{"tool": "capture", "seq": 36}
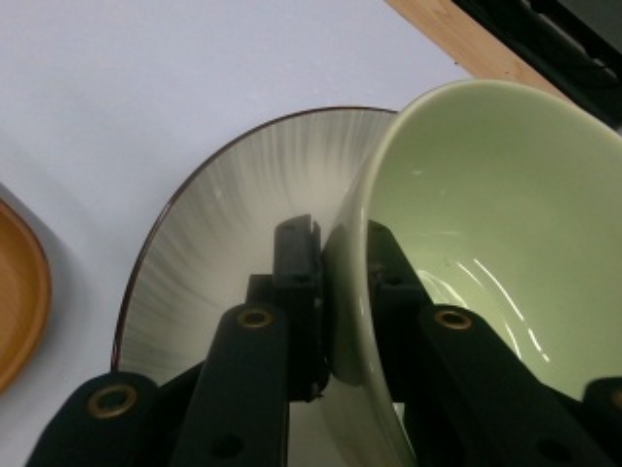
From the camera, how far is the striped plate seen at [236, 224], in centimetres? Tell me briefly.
Approximately 13.5 cm.
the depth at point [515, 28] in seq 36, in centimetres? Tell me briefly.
Maybe 183.4 cm.
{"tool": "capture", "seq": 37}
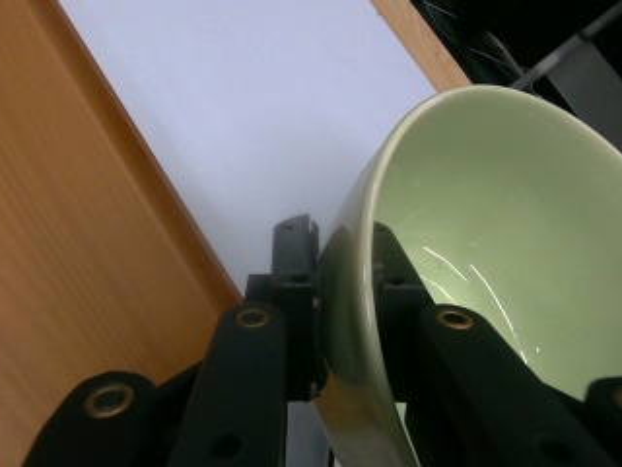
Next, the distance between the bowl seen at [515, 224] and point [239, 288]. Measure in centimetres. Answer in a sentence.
That's roughly 12.1 cm.
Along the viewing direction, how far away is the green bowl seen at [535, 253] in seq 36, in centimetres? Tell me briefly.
Around 17.8 cm.
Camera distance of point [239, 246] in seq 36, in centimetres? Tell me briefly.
13.6 cm, roughly.
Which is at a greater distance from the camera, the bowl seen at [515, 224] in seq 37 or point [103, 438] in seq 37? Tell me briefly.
The bowl seen at [515, 224] in seq 37, by depth.
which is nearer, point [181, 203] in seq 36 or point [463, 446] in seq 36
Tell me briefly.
Looks like point [463, 446] in seq 36.
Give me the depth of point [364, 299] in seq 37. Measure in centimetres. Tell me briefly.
About 7.8 cm from the camera.
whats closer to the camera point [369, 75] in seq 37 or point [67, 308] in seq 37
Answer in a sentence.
Point [67, 308] in seq 37 is the nearer one.
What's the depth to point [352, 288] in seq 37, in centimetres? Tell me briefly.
Looks like 8.0 cm.
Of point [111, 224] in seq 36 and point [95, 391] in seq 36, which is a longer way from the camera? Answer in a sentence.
Point [111, 224] in seq 36 lies farther out.
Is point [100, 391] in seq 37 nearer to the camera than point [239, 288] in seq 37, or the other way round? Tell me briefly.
Closer: point [100, 391] in seq 37
